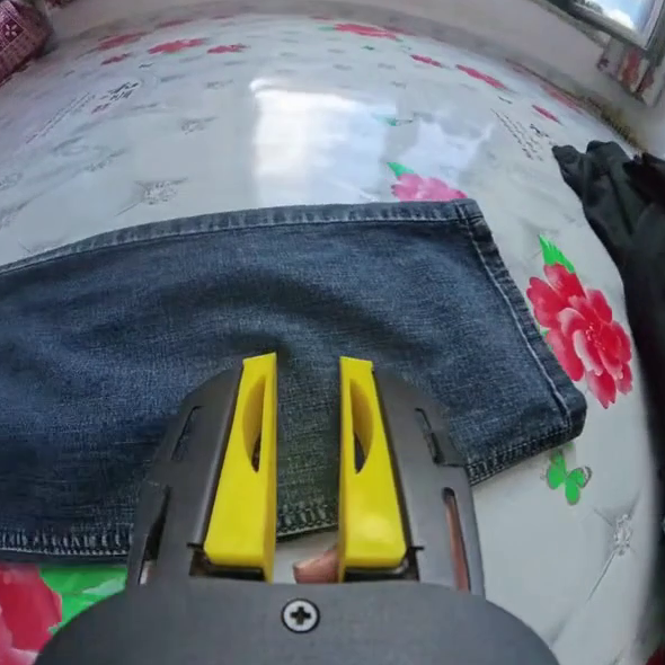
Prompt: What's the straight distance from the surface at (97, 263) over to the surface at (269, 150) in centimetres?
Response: 19.4cm

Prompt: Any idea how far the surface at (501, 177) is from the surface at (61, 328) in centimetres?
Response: 46.2cm

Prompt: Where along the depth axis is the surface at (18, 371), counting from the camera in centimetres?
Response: 13.7cm

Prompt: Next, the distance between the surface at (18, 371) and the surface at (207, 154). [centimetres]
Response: 25.3cm

